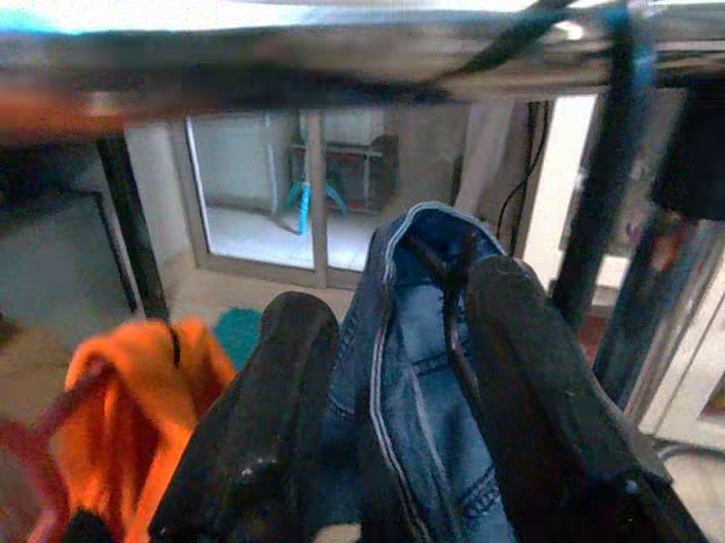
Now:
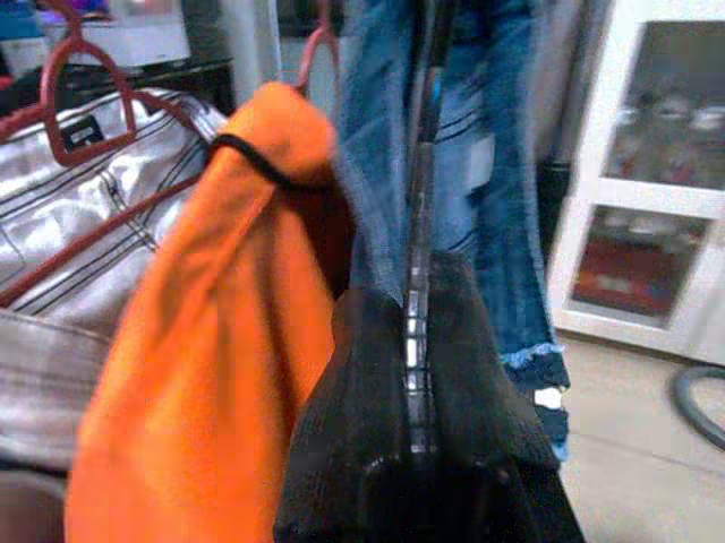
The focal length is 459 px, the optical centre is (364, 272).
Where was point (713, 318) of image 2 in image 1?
[679, 394]
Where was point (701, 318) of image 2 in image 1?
[667, 394]
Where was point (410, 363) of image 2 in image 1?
moved
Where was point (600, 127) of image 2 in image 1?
[556, 194]
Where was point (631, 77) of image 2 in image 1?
[588, 138]
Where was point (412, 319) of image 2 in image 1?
moved
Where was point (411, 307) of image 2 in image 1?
moved
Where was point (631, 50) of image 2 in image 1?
[588, 109]
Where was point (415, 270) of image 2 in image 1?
moved
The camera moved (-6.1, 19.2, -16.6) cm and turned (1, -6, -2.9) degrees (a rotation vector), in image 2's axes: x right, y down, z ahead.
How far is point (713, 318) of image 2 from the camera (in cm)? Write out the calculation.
In image 1: (679, 394)
Lens distortion: small
With the camera's turn undone = (679, 394) rotated by (-1, 6, 2.9) degrees = (750, 432)
Shift in y = 432 - 318 = 114 px
Pixels from centre = 432 - 272 = 160 px
Depth = (focal length × move down - pixels from centre × move ahead) / shift = (459 × 19.2 - 160 × (-16.6)) / 114 = (8812.8 - (-2656)) / 114 = 11468.8 / 114 = 100.6 cm
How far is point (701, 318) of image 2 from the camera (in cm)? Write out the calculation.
In image 1: (667, 394)
Lens distortion: small
With the camera's turn undone = (667, 394) rotated by (-1, 6, 2.9) degrees = (736, 431)
Shift in y = 431 - 318 = 113 px
Pixels from centre = 431 - 272 = 159 px
Depth = (focal length × move down - pixels from centre × move ahead) / shift = (459 × 19.2 - 159 × (-16.6)) / 113 = (8812.8 - (-2639.4)) / 113 = 11452.2 / 113 = 101.3 cm
